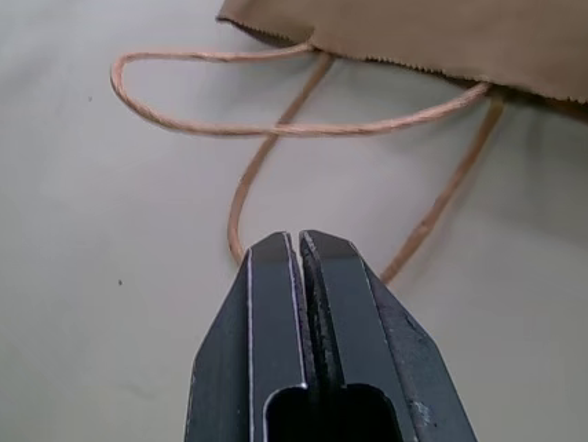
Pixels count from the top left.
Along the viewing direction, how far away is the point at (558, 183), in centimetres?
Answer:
About 15 centimetres from the camera.
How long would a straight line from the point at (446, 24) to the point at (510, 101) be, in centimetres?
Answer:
Around 3 centimetres, point to point.
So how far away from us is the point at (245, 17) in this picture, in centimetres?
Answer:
23 centimetres, roughly.
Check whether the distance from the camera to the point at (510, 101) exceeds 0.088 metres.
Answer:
yes
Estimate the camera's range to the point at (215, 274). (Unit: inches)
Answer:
The camera is 7 inches from the point at (215, 274).
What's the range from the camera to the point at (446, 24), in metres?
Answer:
0.18 metres.
